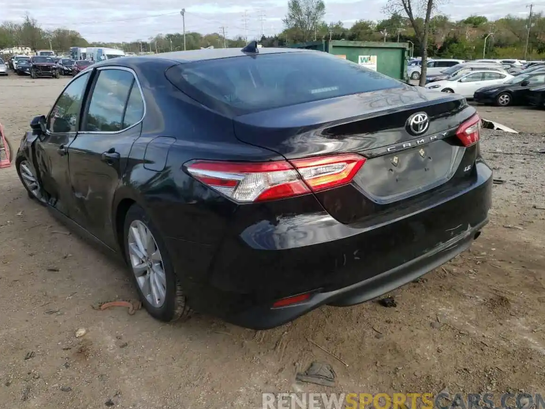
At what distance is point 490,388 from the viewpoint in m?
2.40

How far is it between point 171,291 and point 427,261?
1441mm

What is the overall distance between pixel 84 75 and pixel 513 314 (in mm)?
3617

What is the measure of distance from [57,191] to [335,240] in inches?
122

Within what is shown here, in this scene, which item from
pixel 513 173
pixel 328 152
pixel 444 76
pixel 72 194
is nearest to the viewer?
pixel 328 152

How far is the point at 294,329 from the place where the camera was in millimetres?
2988

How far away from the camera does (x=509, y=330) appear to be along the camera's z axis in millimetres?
2848

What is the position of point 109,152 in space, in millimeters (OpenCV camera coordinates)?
(-1045, -337, 3128)

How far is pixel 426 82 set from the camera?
2428 centimetres

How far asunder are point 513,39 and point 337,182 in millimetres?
83883

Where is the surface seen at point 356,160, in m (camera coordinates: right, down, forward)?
(0.39, -0.21, 2.27)

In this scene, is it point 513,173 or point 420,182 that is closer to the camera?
point 420,182

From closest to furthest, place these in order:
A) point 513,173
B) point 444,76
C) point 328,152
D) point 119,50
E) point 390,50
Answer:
point 328,152 < point 513,173 < point 390,50 < point 444,76 < point 119,50

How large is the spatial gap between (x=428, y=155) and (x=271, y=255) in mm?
1044

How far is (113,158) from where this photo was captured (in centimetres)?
307

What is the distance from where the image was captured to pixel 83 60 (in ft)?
150

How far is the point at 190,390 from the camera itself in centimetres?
250

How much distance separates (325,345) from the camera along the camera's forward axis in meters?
2.81

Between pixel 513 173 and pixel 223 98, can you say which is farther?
pixel 513 173

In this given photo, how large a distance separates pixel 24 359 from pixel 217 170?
1.65 metres

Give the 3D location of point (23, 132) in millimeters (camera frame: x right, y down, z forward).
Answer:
(-5849, -1691, 11409)

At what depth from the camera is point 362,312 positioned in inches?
123

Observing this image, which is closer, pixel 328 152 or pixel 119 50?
pixel 328 152
